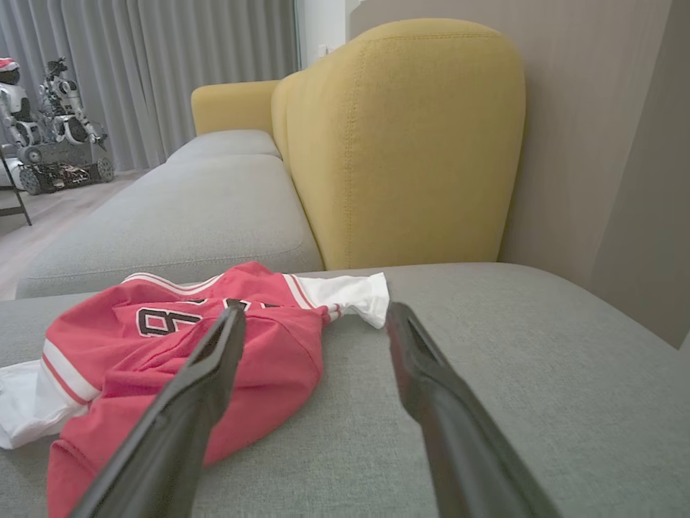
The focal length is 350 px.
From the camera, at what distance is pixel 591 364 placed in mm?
304

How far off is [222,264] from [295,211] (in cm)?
27.3

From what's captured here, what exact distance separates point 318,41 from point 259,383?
2546 millimetres

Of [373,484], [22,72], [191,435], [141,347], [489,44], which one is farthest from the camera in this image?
[22,72]

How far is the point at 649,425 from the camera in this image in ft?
0.814

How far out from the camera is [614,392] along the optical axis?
27.5 centimetres

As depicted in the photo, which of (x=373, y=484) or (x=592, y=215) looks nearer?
(x=373, y=484)

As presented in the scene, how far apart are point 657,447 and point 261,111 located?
2.826 meters

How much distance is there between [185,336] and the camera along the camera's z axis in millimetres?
228

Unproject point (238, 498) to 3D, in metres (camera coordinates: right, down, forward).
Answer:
(-0.060, 0.137, 0.187)

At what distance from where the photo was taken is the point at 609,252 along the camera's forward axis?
1.659ft

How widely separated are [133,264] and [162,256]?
0.049m

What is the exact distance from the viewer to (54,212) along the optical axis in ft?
6.912

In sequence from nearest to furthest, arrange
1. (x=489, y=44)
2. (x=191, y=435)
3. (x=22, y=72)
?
1. (x=191, y=435)
2. (x=489, y=44)
3. (x=22, y=72)

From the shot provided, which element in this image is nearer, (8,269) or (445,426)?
(445,426)

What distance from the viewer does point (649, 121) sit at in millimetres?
441

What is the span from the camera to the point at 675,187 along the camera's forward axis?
48.6 cm

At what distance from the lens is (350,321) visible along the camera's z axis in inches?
13.64

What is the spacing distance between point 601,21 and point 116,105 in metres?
3.797

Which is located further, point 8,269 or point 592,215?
point 8,269

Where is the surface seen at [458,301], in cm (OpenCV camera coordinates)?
(12.2, 4.7, 39.2)

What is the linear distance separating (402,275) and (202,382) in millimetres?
402

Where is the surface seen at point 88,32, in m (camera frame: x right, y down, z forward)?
(-2.180, -1.940, 2.905)
